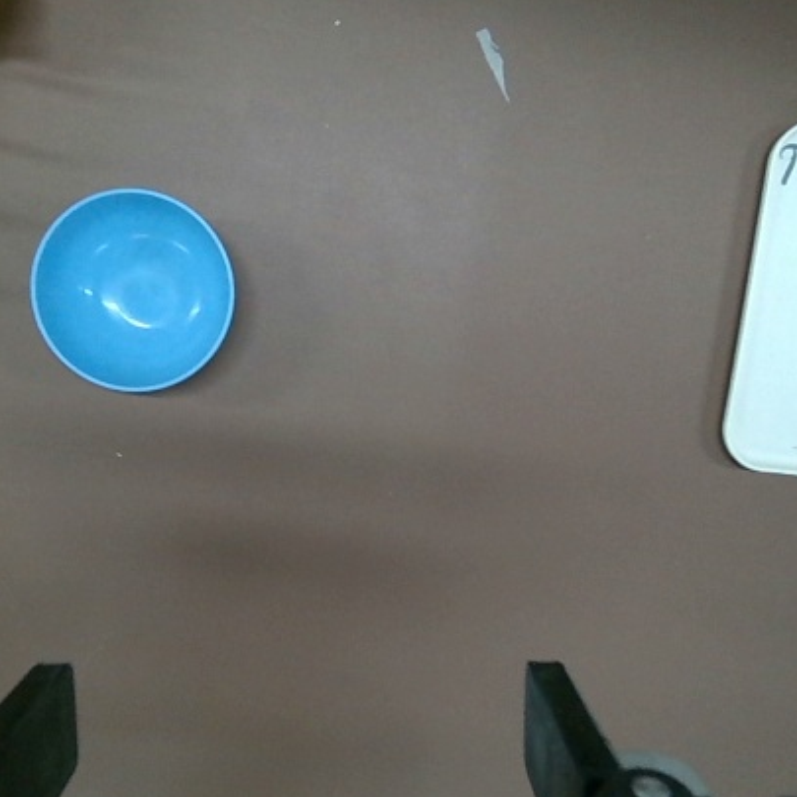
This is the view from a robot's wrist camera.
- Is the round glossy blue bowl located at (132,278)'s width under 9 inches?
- yes
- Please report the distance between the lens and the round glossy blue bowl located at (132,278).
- approx. 54.2 centimeters
